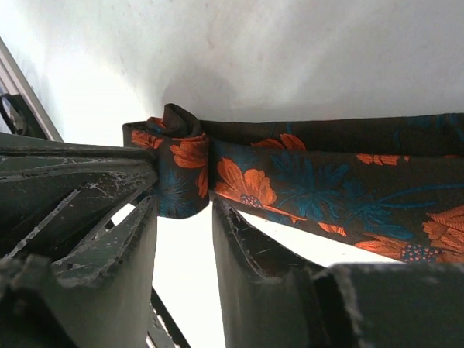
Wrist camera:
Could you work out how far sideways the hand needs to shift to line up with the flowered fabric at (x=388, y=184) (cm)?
Right: 7.1cm
